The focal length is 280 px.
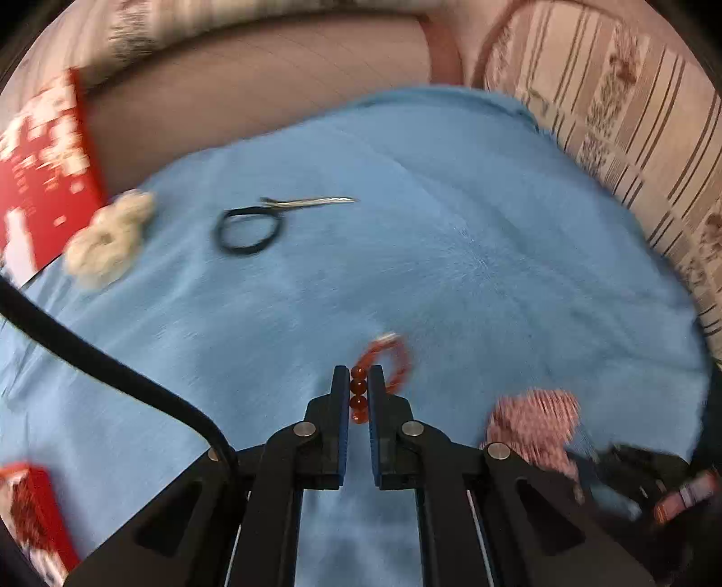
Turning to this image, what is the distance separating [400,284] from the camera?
19.7 centimetres

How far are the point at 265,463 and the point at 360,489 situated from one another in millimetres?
98

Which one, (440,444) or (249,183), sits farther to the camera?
(249,183)

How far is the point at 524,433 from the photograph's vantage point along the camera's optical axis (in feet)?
0.399

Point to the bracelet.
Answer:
(384, 364)

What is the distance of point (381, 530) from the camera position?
0.118m

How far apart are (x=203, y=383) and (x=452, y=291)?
0.182 metres

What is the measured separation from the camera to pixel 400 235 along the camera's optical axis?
0.218 metres

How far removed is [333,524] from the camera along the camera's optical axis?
119 millimetres

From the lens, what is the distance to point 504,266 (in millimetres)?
201

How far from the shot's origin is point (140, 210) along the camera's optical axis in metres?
0.197

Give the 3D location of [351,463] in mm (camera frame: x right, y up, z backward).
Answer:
(-4, -91, -139)

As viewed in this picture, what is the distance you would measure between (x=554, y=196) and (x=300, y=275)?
0.304 m

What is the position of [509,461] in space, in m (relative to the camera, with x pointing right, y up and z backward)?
(0.041, -0.043, -0.058)

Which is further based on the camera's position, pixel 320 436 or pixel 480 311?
pixel 480 311

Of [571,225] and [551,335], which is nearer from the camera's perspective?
[551,335]

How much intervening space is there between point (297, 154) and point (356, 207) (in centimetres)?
12.1

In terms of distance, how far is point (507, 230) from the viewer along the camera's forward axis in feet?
0.727
